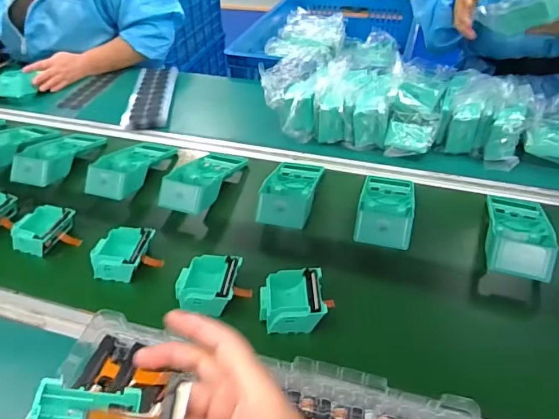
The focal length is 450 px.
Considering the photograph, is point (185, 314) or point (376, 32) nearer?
point (185, 314)

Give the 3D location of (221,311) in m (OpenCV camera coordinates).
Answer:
(-0.075, 0.131, 0.573)

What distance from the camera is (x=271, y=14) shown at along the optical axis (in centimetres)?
163.5

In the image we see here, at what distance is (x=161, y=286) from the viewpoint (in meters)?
0.66

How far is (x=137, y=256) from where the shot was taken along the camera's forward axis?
628 millimetres

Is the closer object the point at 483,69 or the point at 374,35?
the point at 483,69

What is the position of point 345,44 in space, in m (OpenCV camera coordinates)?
(0.263, -0.656, 1.780)

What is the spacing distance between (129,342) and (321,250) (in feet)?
1.10

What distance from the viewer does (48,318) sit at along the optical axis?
0.59 metres

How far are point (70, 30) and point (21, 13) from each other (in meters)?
0.14

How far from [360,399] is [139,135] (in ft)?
2.46

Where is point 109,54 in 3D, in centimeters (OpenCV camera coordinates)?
(-46.4, -42.4, 121.7)

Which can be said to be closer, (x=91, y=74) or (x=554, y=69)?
(x=554, y=69)

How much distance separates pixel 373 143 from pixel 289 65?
0.872 feet

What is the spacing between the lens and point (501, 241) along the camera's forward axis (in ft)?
2.08

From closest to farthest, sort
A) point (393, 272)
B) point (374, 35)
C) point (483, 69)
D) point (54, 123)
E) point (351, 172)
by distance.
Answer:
point (393, 272) < point (351, 172) < point (54, 123) < point (483, 69) < point (374, 35)

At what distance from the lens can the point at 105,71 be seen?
1225 millimetres

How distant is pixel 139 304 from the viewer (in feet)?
2.18

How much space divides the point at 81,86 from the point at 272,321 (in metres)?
0.92

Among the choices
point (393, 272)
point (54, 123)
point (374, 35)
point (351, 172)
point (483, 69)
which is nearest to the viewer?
point (393, 272)

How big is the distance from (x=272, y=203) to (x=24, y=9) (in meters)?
1.00

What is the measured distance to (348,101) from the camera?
0.88m

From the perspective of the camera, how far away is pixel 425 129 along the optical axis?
2.801ft
